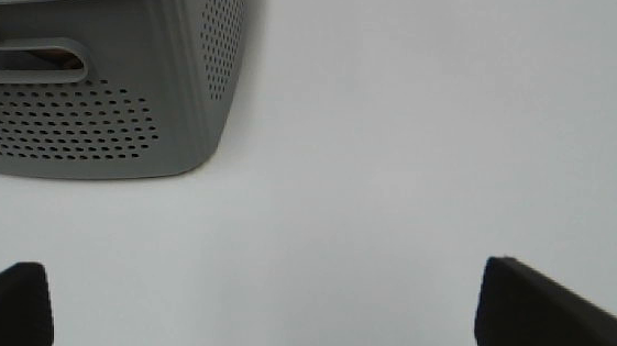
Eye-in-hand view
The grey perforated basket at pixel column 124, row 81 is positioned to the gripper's left.
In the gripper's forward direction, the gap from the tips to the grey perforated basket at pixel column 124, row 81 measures 26.0 centimetres.
